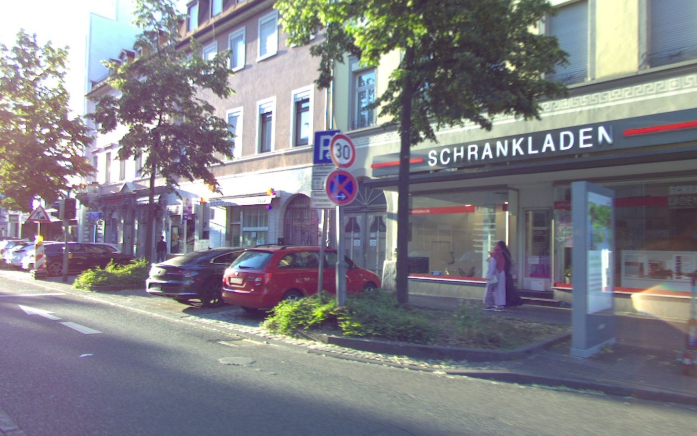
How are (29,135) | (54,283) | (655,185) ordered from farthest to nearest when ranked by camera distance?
1. (29,135)
2. (54,283)
3. (655,185)

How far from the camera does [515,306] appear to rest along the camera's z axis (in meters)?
10.8

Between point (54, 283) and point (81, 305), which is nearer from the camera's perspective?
point (81, 305)

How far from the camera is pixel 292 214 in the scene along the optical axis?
63.0 ft

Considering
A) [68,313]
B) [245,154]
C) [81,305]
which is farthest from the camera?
[245,154]

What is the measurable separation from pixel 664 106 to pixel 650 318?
4527 mm

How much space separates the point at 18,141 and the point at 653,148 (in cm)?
2630

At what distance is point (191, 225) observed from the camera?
27012 mm

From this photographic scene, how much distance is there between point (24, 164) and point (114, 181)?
26.2 ft

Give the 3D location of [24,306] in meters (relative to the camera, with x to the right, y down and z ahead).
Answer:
(-7.54, 2.00, 11.15)

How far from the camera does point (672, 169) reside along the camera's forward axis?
32.4 feet

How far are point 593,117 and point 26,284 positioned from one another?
19.1 meters

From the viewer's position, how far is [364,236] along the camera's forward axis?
53.8 feet

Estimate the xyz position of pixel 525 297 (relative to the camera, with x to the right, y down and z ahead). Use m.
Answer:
(4.16, 1.80, 10.77)

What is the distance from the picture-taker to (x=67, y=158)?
24872 mm

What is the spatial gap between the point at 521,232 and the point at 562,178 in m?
2.01

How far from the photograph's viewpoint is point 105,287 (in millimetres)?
14805

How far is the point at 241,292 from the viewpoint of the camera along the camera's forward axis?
31.0 ft

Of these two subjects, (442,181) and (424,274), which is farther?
(424,274)

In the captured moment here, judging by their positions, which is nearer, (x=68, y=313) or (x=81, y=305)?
(x=68, y=313)

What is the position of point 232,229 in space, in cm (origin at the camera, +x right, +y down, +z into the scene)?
(-546, 53, 2234)

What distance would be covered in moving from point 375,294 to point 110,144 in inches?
1159

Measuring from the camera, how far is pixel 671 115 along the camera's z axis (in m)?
8.82
